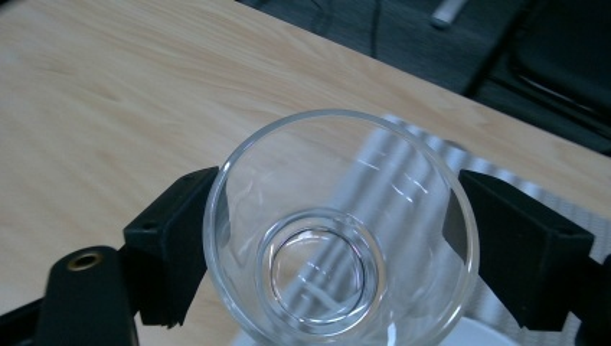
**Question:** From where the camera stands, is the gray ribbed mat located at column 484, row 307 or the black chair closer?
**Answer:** I'd say the gray ribbed mat.

